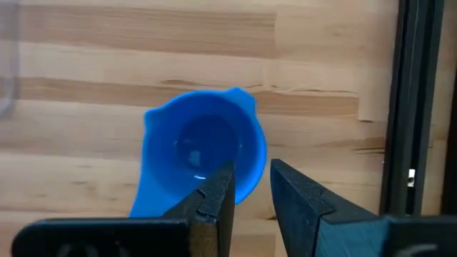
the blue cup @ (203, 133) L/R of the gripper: left
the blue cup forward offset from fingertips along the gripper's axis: 6.8 centimetres
